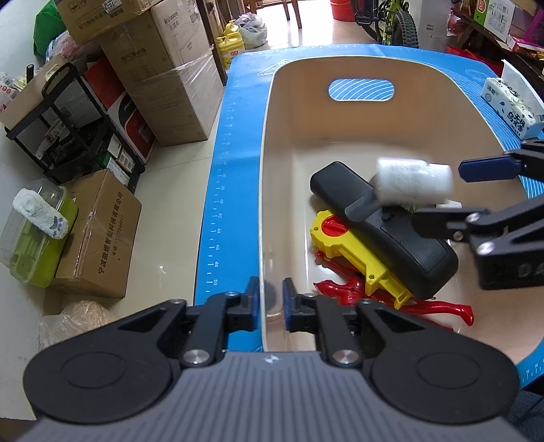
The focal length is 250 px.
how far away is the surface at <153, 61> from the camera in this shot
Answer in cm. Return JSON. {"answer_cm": 68.8}
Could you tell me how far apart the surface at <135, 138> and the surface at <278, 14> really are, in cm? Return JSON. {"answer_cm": 191.8}
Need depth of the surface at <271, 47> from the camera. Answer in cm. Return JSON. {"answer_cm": 146.5}
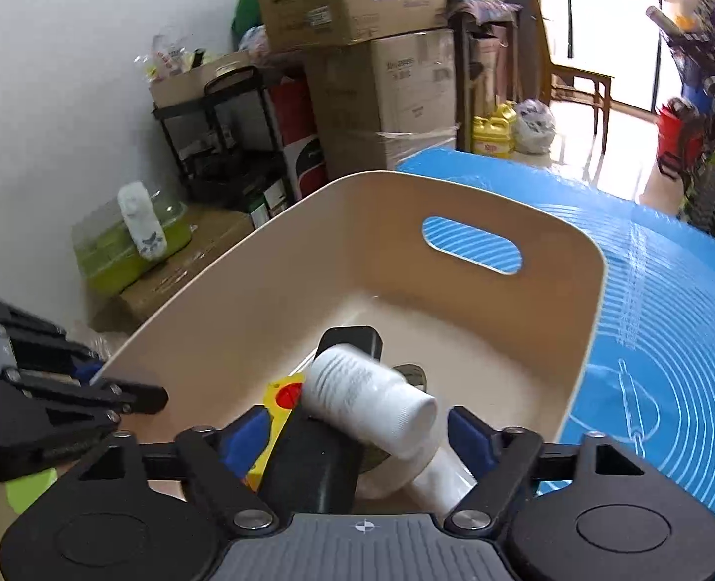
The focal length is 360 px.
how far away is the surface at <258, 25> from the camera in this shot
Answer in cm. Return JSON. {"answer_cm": 99.4}
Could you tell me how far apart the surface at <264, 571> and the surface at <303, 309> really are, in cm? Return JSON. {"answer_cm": 25.9}
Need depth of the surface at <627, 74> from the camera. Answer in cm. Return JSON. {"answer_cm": 195.7}
